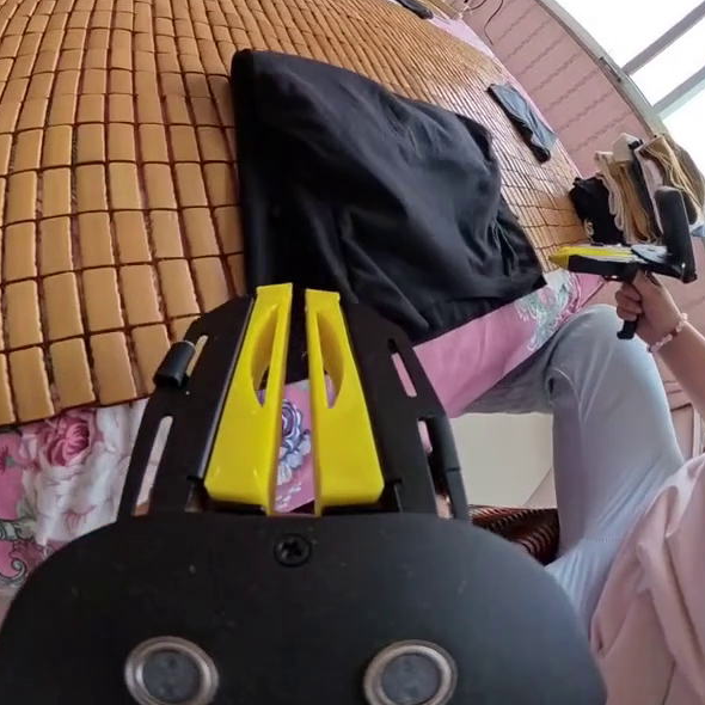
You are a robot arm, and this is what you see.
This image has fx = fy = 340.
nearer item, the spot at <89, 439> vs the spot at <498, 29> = The spot at <89, 439>
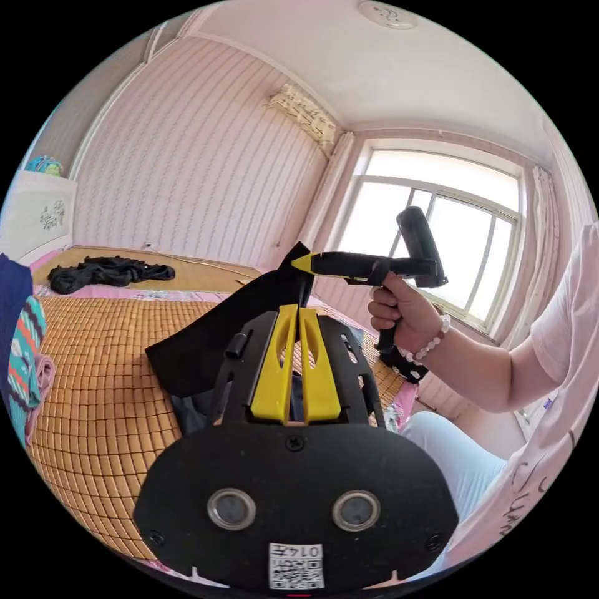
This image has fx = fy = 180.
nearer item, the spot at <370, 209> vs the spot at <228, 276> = The spot at <228, 276>
